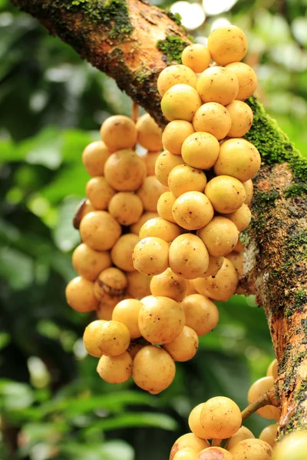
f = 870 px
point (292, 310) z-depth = 59cm
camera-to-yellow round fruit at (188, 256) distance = 58cm
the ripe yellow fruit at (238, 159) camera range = 60cm
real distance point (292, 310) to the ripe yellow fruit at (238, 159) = 11cm
